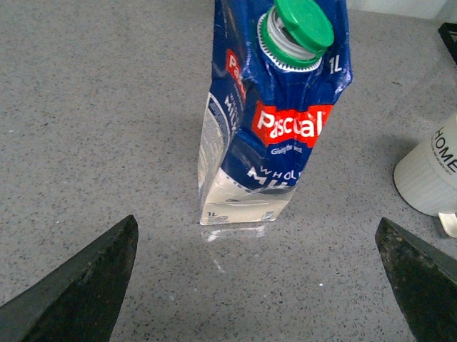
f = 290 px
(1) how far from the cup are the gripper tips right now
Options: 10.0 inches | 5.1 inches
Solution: 10.0 inches
